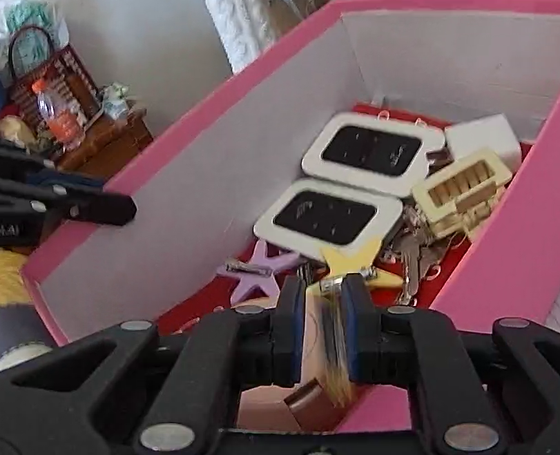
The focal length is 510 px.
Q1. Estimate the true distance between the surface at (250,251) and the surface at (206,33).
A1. 135.6 cm or so.

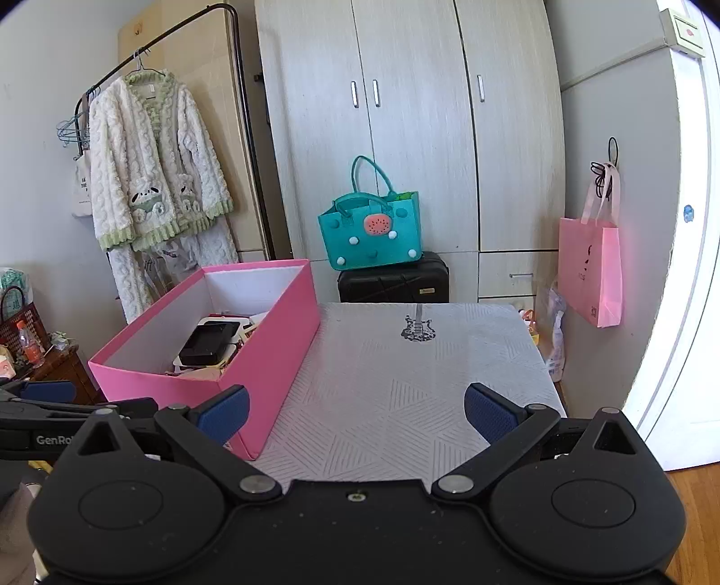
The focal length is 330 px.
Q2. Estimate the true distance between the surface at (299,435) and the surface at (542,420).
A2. 30.3 cm or so.

